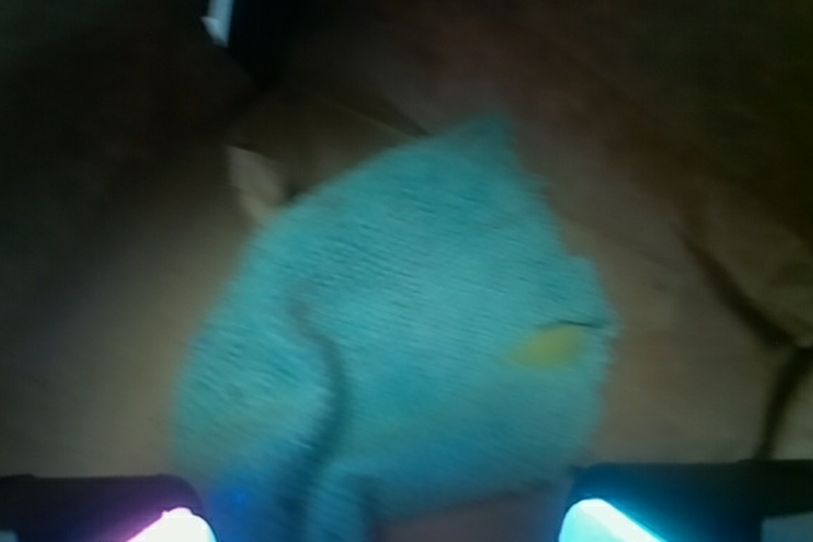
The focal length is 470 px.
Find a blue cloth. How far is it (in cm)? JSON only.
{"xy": [355, 393], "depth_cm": 10.0}
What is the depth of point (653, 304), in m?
0.118
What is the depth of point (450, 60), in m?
0.111
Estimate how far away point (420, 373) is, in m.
0.102
